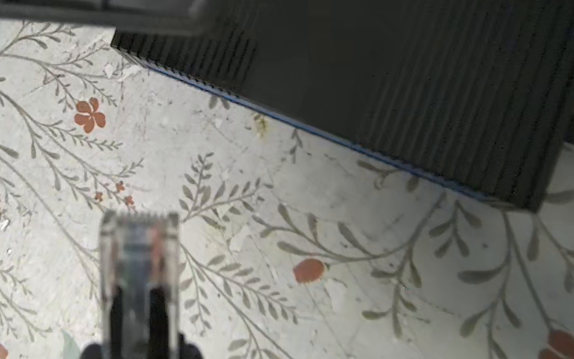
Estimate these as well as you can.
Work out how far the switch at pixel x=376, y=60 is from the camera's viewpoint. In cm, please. 16.6 centimeters.
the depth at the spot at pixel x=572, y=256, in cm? 19.2 centimeters.
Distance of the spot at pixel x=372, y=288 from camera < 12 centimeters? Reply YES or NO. NO.
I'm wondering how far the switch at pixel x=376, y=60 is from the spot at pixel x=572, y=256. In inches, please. 3.3 inches.
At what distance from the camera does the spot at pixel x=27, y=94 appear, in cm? 19.3 centimeters.
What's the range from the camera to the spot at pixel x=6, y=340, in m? 0.195 meters.
